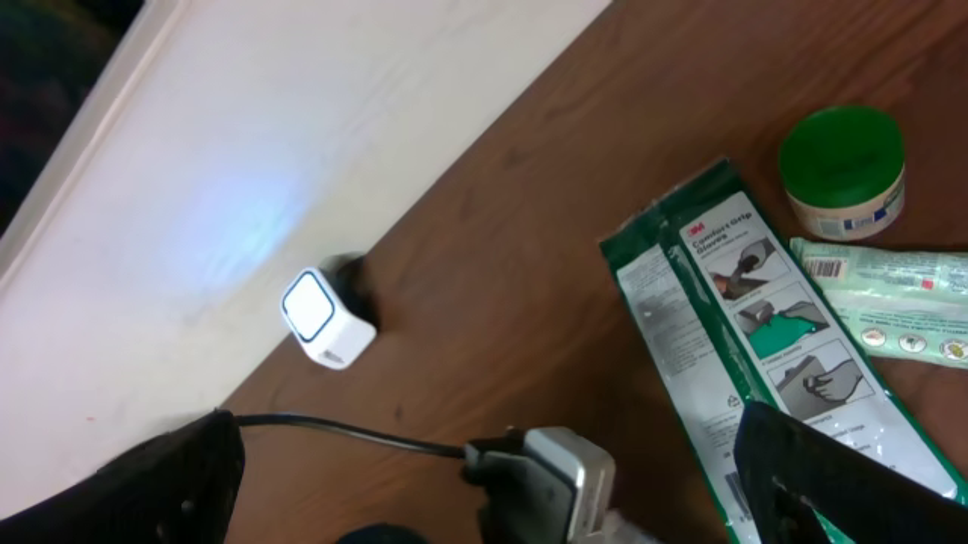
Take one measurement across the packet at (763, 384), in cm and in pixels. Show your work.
True size ~ 13.3 cm
Endpoints: (690, 439), (842, 327)
Size in the image = sqrt((842 - 690)**2 + (439 - 327)**2) = 189 px
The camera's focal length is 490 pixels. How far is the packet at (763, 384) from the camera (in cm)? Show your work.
Depth = focal length * true size / size in the image = 490 * 13.3 / 189 = 34.5 cm
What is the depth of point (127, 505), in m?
0.067
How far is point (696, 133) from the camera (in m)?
0.476
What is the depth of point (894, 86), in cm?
38.1
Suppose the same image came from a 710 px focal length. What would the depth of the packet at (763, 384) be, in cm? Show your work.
Depth = focal length * true size / size in the image = 710 * 13.3 / 189 = 50.0 cm
